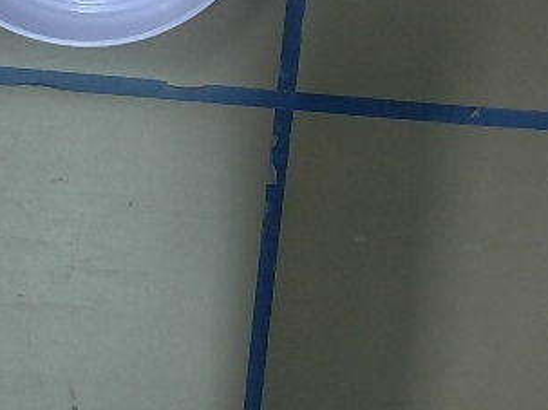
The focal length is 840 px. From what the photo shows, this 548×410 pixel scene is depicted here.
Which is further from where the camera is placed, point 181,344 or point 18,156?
point 181,344

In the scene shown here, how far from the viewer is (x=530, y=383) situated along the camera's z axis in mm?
502

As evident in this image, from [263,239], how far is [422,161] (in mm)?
97

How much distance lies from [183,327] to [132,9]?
18.1 centimetres

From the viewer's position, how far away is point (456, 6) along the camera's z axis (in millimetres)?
447

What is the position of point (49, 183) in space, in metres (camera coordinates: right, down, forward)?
(-0.124, -0.012, 0.455)

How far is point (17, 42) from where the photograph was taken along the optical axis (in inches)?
17.16

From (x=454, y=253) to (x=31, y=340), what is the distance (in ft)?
0.81

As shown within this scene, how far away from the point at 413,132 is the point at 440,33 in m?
0.05

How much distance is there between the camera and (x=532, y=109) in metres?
0.46

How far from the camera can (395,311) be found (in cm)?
48.6

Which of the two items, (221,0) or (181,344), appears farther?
(181,344)

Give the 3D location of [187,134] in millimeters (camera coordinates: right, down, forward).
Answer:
(-47, -38, 454)

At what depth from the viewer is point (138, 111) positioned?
0.45 m

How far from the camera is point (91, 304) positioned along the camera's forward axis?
473 millimetres

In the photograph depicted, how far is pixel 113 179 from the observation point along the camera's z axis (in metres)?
0.46

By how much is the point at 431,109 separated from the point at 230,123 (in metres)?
0.11

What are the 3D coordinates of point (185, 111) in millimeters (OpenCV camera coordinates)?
(-48, -51, 450)

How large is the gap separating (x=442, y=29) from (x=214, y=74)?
0.12 metres

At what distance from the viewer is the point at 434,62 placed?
17.85 inches
